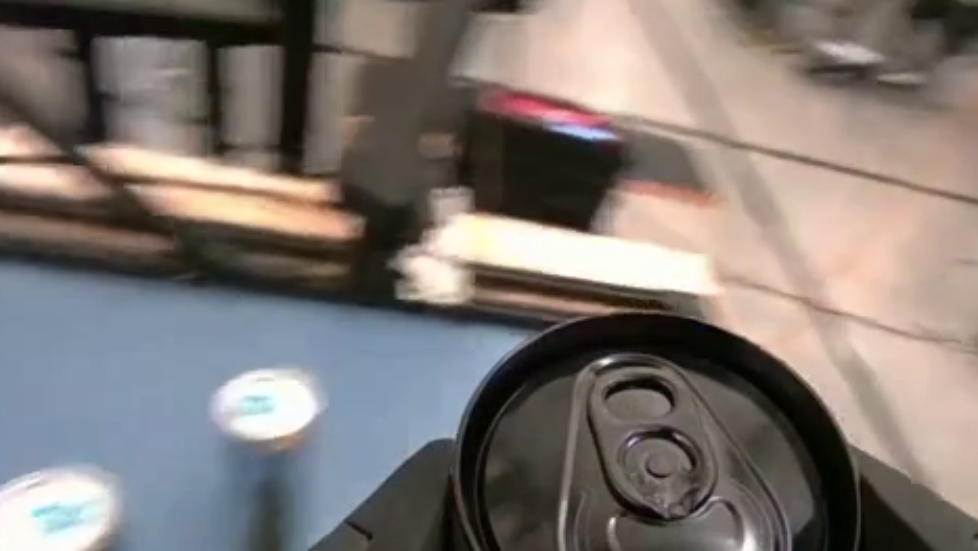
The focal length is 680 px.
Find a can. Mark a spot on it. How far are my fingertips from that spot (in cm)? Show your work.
Where the fingertips would meet: at (646, 477), depth ≈ 10.9 cm
Can: at (656, 485), depth ≈ 9.1 cm
Ahead = object depth - fingertip depth = 9.1 - 10.9 = -1.8 cm
Right of the fingertips ≈ 0.0 cm
Down from the fingertips ≈ -0.2 cm
Total distance = √(ahead² + right² + down²) = √((-1.8)² + 0.0² + (-0.2)²) = 1.8 cm
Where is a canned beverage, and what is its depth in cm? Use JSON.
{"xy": [42, 526], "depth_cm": 31.3}
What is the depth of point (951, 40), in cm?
416.1
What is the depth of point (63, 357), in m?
0.51
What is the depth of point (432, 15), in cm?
55.4
